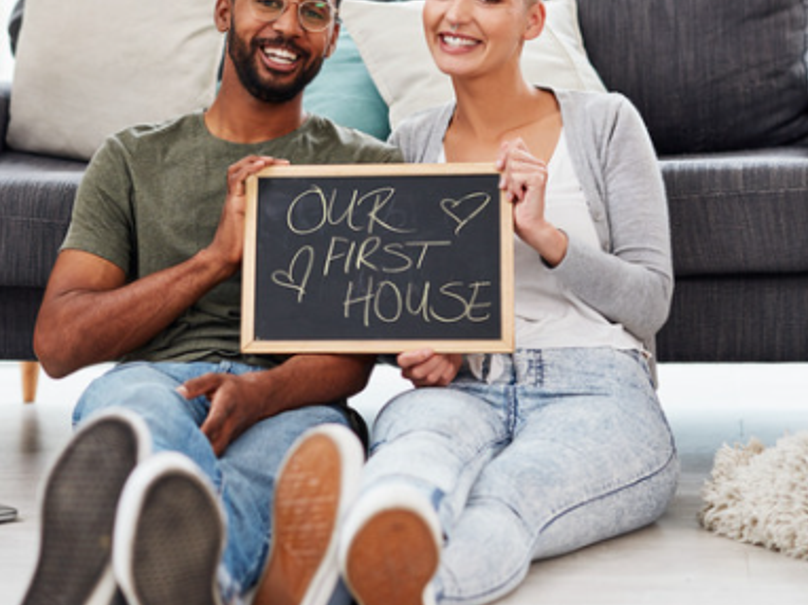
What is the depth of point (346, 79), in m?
2.611
